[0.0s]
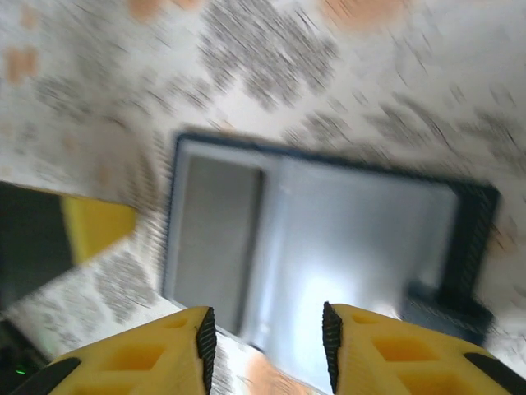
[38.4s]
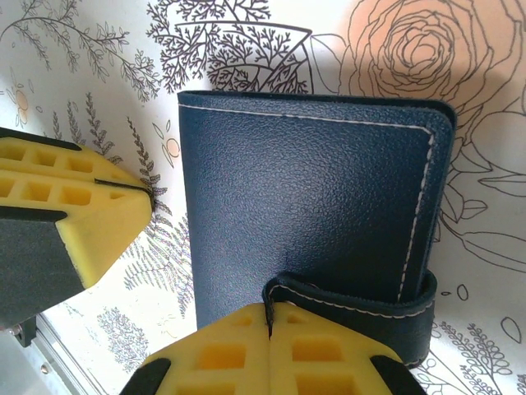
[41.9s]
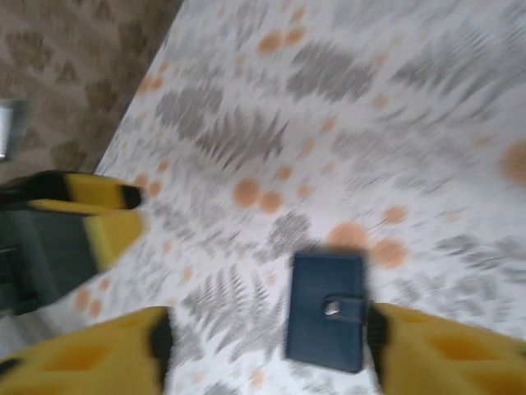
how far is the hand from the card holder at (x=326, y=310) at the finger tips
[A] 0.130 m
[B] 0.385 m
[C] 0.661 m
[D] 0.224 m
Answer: [D] 0.224 m
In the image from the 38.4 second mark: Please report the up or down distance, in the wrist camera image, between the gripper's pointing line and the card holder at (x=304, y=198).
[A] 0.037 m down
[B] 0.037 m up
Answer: [B] 0.037 m up
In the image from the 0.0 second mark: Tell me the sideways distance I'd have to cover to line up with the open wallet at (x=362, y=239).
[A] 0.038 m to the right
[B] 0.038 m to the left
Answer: [A] 0.038 m to the right
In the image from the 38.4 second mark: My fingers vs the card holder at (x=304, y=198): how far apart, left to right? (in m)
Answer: 0.009 m to the right
